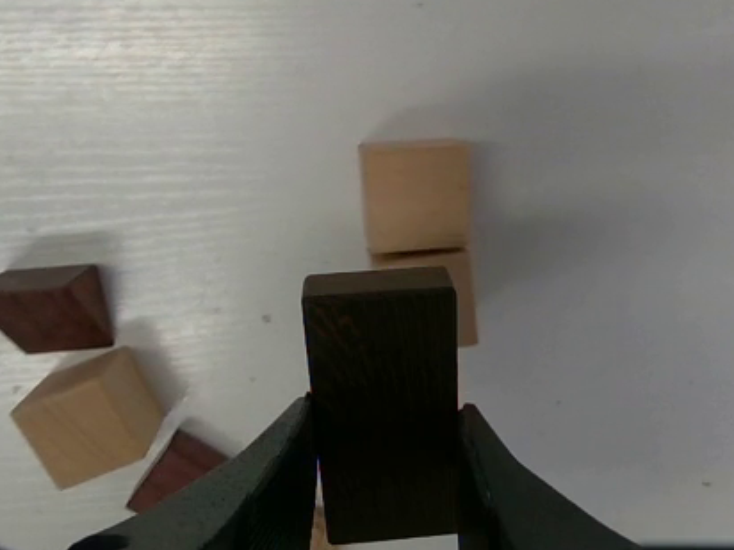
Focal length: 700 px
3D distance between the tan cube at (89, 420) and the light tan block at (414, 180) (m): 0.122
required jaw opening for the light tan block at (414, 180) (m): 0.030
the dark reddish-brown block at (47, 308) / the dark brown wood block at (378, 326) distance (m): 0.126
